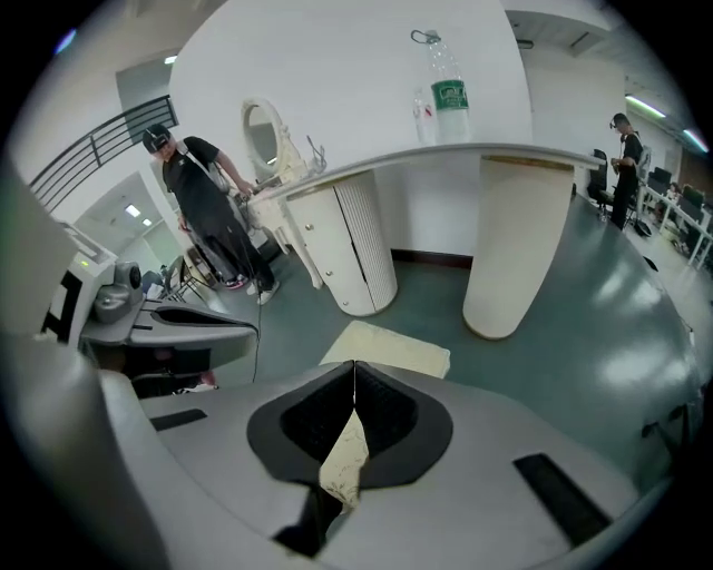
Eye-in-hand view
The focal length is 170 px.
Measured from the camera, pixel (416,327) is 808 mm away.
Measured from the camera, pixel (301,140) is 908 mm away.
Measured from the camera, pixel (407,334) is 796 mm away.
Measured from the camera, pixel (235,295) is 1591 mm away.
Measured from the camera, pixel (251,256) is 1182 mm away.
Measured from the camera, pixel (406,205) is 961 mm away.
